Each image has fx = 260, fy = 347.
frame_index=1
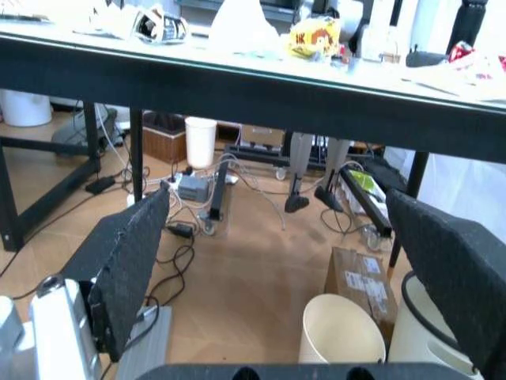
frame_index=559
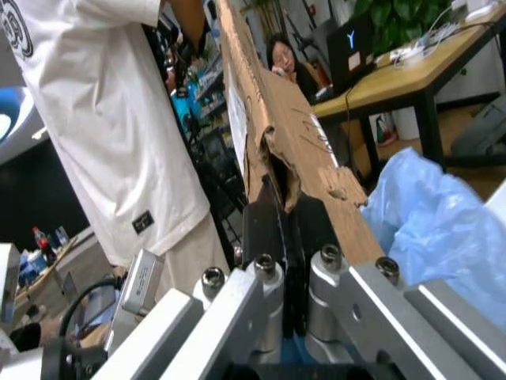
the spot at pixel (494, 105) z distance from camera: 170 centimetres
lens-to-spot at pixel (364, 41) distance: 149 centimetres
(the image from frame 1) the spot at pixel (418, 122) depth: 27 centimetres
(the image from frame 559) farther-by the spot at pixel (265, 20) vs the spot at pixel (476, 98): 122 centimetres
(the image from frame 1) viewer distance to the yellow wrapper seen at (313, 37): 46 centimetres
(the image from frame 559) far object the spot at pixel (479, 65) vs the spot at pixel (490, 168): the spot at pixel (479, 65)
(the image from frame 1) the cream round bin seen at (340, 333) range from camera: 82 centimetres
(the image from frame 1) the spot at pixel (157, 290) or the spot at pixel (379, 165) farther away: the spot at pixel (379, 165)
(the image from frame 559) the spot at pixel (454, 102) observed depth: 247 centimetres
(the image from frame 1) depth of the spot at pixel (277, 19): 232 centimetres
